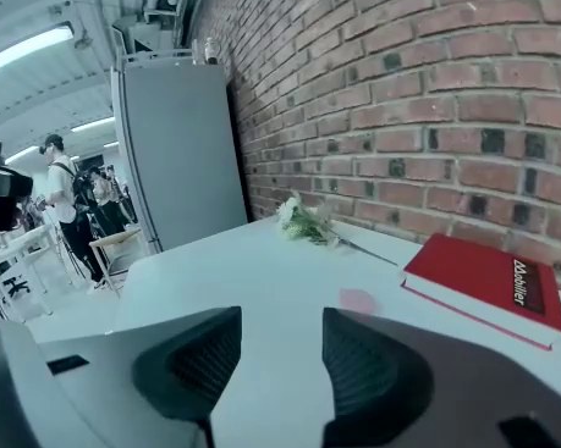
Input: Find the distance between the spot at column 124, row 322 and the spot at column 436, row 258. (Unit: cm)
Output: ~56 centimetres
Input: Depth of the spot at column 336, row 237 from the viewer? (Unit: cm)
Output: ~39 centimetres
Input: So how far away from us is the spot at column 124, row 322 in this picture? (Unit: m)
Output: ~0.25 metres
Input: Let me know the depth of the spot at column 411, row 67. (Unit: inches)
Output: ~10 inches
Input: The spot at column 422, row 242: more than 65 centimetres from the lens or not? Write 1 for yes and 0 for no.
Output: 0
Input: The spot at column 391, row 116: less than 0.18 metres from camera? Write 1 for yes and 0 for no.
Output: 0
